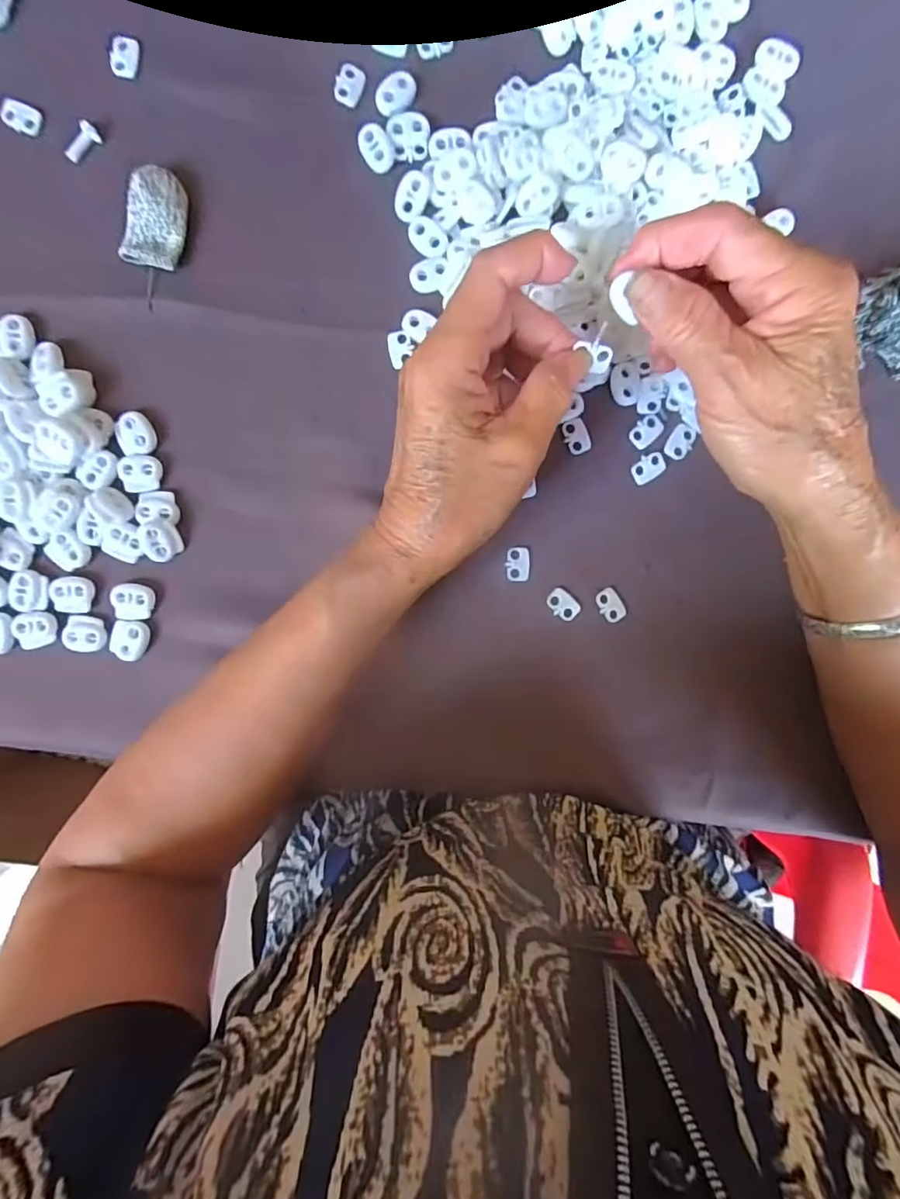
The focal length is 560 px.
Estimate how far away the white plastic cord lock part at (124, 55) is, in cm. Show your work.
Opposite edges: (124, 35), (124, 80)
Physical span ≈ 2.2 cm
Span in pixels = 80 - 35 = 45 px
Depth = focal length · physical span / span in pixels = 560 · 2.2 / 45 = 27.4 cm
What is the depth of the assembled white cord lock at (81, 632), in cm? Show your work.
Opposite edges: (60, 634), (107, 634)
Physical span ≈ 2.5 cm
Span in pixels = 107 - 60 = 47 px
Depth = focal length · physical span / span in pixels = 560 · 2.5 / 47 = 29.8 cm
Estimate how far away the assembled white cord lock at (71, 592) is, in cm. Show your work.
Opposite edges: (48, 592), (95, 592)
Physical span ≈ 2.6 cm
Span in pixels = 95 - 48 = 47 px
Depth = focal length · physical span / span in pixels = 560 · 2.6 / 47 = 31.0 cm
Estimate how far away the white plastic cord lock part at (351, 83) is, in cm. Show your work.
Opposite edges: (355, 65), (342, 106)
Physical span ≈ 2.2 cm
Span in pixels = √((355 - 342)² + (106 - 65)²) = 43 px
Depth = focal length · physical span / span in pixels = 560 · 2.2 / 43 = 28.7 cm
